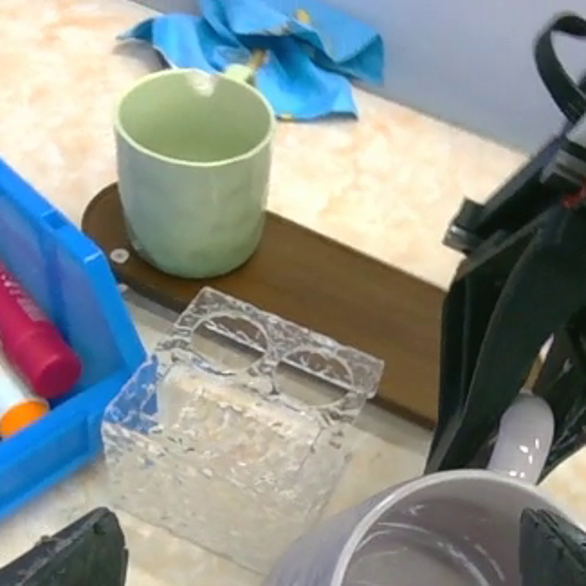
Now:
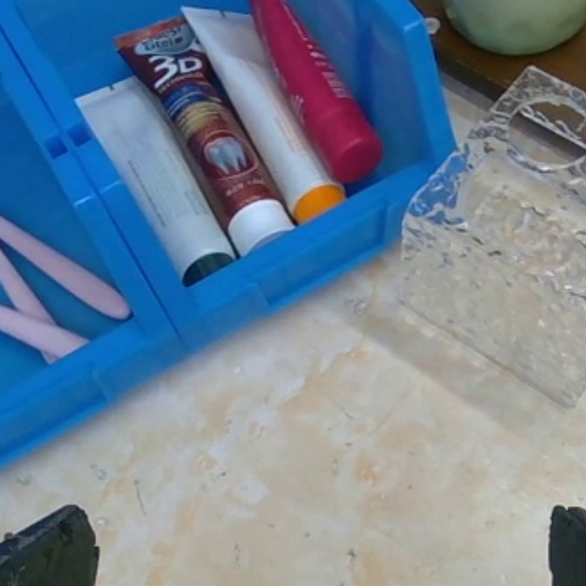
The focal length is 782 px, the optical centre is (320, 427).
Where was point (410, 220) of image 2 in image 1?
[107, 427]
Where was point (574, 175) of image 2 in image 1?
[253, 376]
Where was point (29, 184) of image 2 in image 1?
out of view
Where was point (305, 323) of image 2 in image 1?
[18, 538]
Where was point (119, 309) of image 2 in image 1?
out of view
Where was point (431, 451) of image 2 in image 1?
out of view
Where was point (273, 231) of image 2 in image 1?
out of view
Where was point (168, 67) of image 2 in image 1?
out of view
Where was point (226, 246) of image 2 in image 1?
out of view
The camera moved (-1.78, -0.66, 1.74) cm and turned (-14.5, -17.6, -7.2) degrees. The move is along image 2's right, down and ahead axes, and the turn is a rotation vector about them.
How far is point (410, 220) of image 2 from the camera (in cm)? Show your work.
Same point in image 1: (107, 427)
Lens distortion: small
Corrected for the turn = (107, 427) rotated by (14.5, 17.6, 7.2) degrees = (364, 215)
Disparity in x = 364 − 410 = -46 px
Pixels from centre = 364 − 320 = 44 px
Depth = (focal length × move right − pixels from centre × move ahead) ÷ disparity = (782 × (-1.78) − 44 × 1.74) ÷ (-46) = (-1391.96 − 76.56) ÷ (-46) = -1468.52 ÷ (-46) = 31.9 cm
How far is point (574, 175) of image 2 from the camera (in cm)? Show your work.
Same point in image 1: (253, 376)
Lens distortion: small
Corrected for the turn = (253, 376) rotated by (14.5, 17.6, 7.2) degrees = (521, 172)
Disparity in x = 521 − 574 = -53 px
Pixels from centre = 521 − 320 = 201 px
Depth = (focal length × move right − pixels from centre × move ahead) ÷ disparity = (782 × (-1.78) − 201 × 1.74) ÷ (-53) = (-1391.96 − 349.74) ÷ (-53) = -1741.7 ÷ (-53) = 32.9 cm
